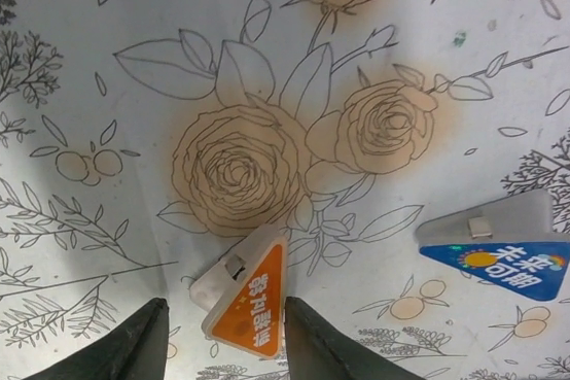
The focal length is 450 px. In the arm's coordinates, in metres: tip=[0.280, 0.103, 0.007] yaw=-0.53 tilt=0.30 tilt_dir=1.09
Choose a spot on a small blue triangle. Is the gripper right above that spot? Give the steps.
Small blue triangle: pixel (524, 267)
Spot straight below the gripper: (225, 306)
Offset right in the picture: about 0.089 m
Offset up in the picture: about 0.022 m
Picture right, in the arm's axes = (cos(yaw), sin(yaw)) = (cos(-0.53), sin(-0.53)) = (0.863, -0.506)
Picture up, in the arm's axes = (-sin(yaw), cos(yaw)) = (0.506, 0.863)
Move = offset right * picture right + offset up * picture up = 0.089 * (0.863, -0.506) + 0.022 * (0.506, 0.863) = (0.088, -0.026) m
New position = tip + move = (0.280, 0.103) + (0.088, -0.026) = (0.368, 0.077) m
Length of the move = sqrt(0.088^2 + (-0.026)^2) = 0.092 m
Lined up (within 0.02 m)? 0.092 >= 0.02, so no
